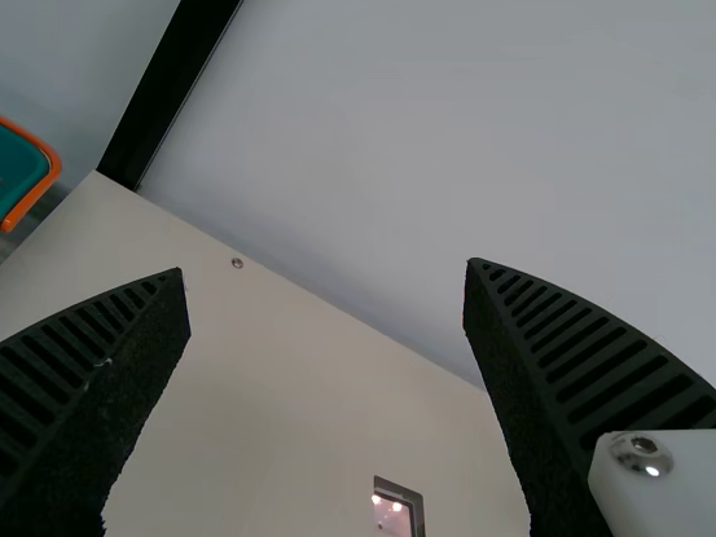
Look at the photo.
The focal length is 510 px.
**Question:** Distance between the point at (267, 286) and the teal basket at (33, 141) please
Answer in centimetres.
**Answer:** 25.1 centimetres

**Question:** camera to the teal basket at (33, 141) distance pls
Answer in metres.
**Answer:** 0.408 metres

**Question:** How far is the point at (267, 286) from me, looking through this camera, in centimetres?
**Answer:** 55.4 centimetres

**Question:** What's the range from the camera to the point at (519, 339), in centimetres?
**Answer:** 9.6 centimetres

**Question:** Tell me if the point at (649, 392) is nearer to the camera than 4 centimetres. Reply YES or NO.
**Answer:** NO

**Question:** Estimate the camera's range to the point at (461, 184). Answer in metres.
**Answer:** 0.566 metres

